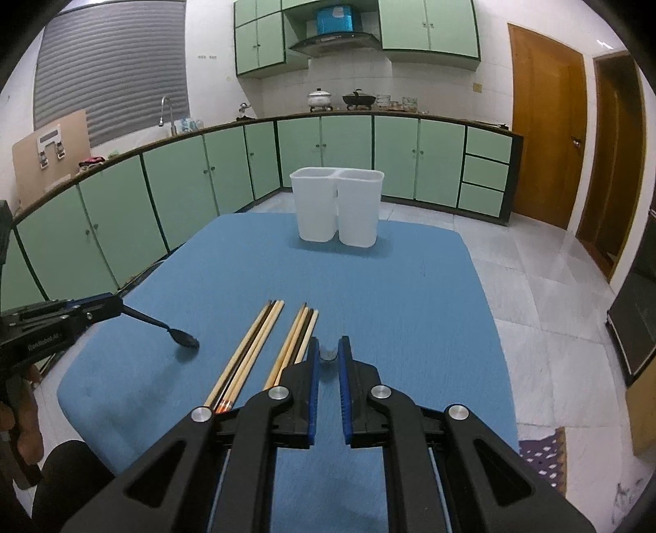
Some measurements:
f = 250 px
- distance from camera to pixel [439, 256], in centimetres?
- ~40.4 centimetres.
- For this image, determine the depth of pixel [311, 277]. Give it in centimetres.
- ~36.9 centimetres.
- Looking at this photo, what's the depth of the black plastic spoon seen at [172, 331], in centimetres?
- ~23.7 centimetres.
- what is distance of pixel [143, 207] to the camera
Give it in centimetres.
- ~116.3 centimetres.
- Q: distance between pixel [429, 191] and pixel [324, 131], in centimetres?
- ~102.6 centimetres.
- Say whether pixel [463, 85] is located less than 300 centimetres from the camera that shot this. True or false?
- True.
